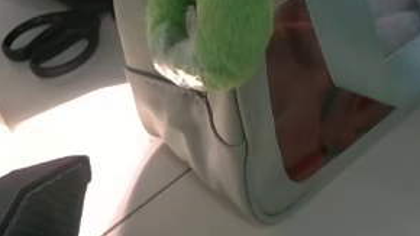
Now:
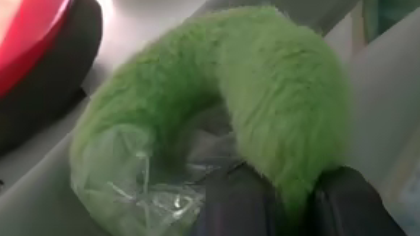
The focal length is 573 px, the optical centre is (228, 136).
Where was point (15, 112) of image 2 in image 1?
out of view
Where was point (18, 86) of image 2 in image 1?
out of view
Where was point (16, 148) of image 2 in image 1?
out of view
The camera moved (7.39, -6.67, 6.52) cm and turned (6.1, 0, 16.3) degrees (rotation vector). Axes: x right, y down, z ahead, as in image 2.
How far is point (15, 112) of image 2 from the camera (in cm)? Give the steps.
Same point in image 1: out of view, so can't triangulate
Depth by eye ≈ 34.5 cm
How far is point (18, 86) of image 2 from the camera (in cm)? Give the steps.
Same point in image 1: out of view, so can't triangulate
Depth by eye ≈ 33.9 cm
